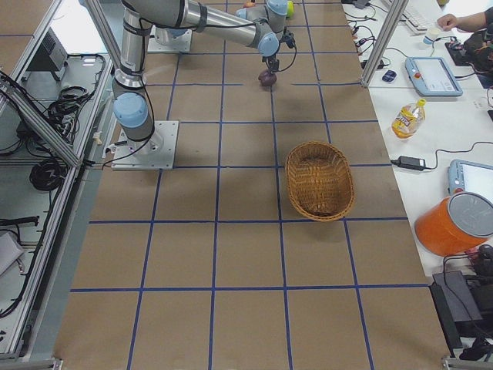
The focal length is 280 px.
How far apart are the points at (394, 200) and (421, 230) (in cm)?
14.3
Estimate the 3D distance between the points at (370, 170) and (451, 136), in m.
0.524
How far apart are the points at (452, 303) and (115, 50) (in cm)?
159.0
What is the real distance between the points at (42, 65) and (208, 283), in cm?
232.9
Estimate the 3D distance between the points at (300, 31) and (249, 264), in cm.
135.3
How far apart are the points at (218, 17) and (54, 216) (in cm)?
161.6
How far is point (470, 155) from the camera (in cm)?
129.1
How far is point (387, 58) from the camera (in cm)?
162.0
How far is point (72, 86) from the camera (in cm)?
233.0
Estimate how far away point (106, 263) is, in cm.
98.8
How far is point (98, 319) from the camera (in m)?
0.900
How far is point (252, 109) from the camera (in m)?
1.333
